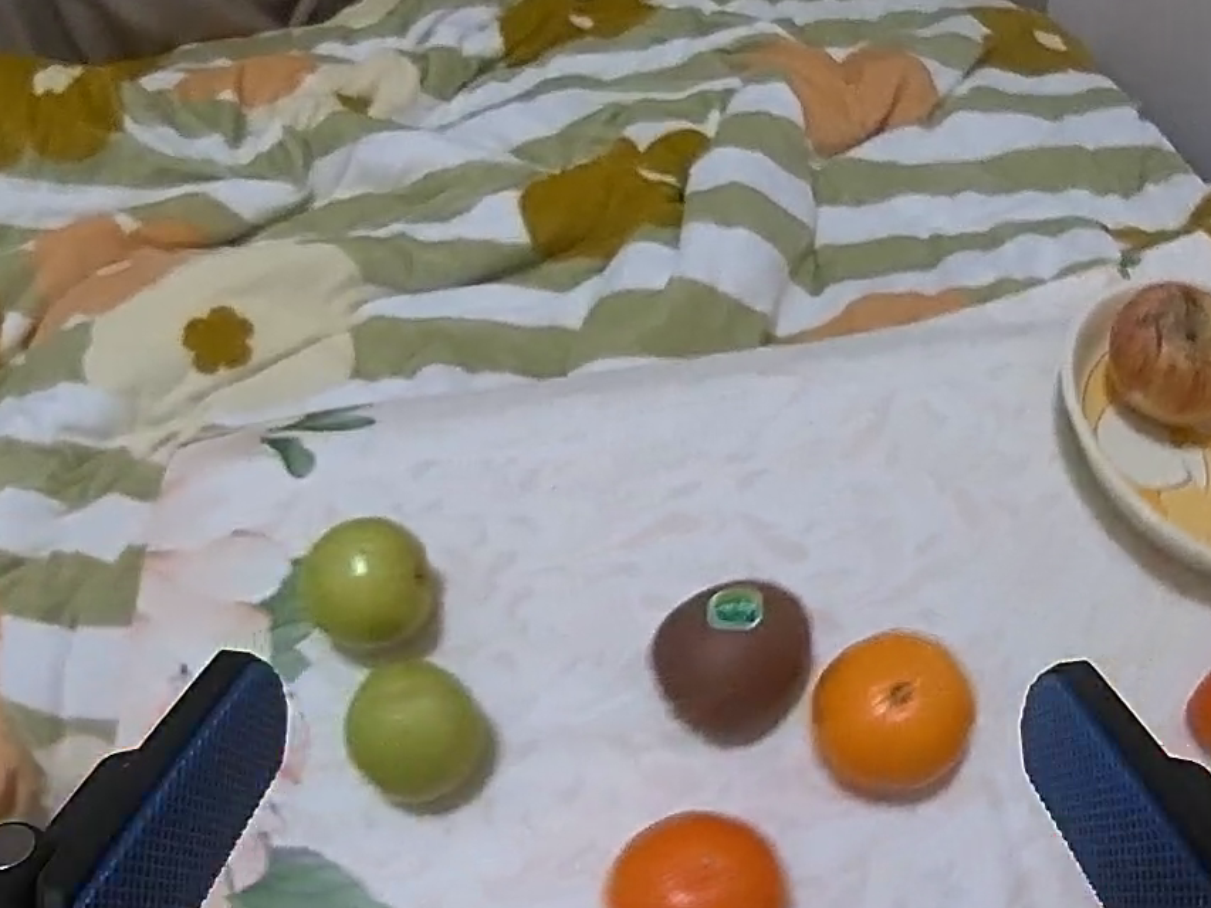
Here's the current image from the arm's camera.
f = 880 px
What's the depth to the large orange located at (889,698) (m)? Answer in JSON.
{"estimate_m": 0.278}
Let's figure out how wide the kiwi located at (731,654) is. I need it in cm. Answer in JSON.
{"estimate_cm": 6.2}
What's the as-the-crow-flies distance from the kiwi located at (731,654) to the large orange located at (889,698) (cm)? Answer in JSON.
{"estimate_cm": 5.8}
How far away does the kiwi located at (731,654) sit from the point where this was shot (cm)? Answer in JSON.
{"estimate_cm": 29.9}
